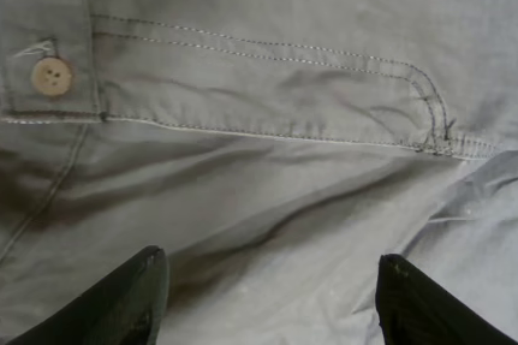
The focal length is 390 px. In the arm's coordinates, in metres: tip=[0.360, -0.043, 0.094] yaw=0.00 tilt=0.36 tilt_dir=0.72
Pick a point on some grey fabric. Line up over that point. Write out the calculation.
Grey fabric: pixel (382, 69)
Going straight down, the gripper lands at: (215, 153)
Gap right in the image ~ 0.090 m
Gap up in the image ~ 0.040 m
Image right, in the arm's axes = (cos(yaw), sin(yaw)) = (cos(0.00), sin(0.00)) = (1.000, 0.000)
Image up, in the arm's axes = (-sin(yaw), cos(yaw)) = (0.000, 1.000)
Move = gap right * image right + gap up * image up = 0.090 * (1.000, 0.000) + 0.040 * (0.000, 1.000) = (0.090, 0.040) m
New position = tip + move = (0.360, -0.043) + (0.090, 0.040) = (0.450, -0.003) m
Distance to move = sqrt(0.090**2 + 0.040**2) = 0.098 m
Lined up before the move (within 0.02 m)? 0.098 >= 0.02, so no
